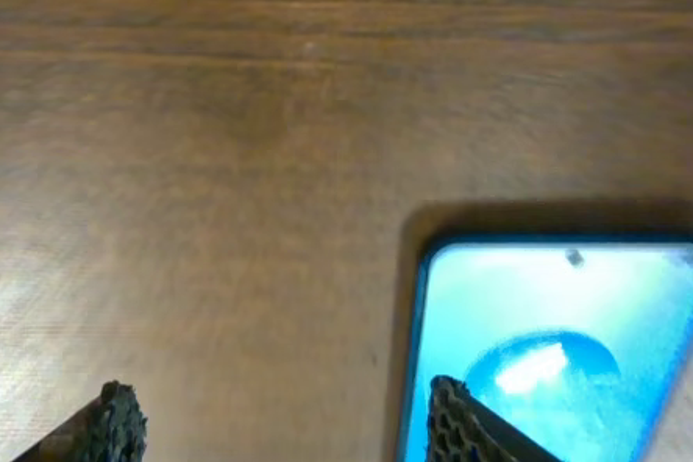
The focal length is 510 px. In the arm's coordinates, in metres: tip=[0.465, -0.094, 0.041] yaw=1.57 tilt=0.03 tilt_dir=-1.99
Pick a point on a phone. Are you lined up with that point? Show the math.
Phone: pixel (559, 319)
Spot straight below the gripper: (290, 280)
Gap right in the image ≈ 0.070 m
Gap up in the image ≈ -0.005 m
Image right, in the arm's axes = (cos(yaw), sin(yaw)) = (cos(1.57), sin(1.57)) = (0.001, 1.000)
Image up, in the arm's axes = (-sin(yaw), cos(yaw)) = (-1.000, 0.001)
Move = gap right × image right + gap up × image up = 0.070 × (0.001, 1.000) + (-0.005) × (-1.000, 0.001) = (0.005, 0.070) m
Target = tip + move = (0.465, -0.094) + (0.005, 0.070) = (0.470, -0.024) m
Distance to move = √(0.005² + 0.070²) = 0.070 m
Lined up (within 0.02 m)? 0.070 ≥ 0.02, so no
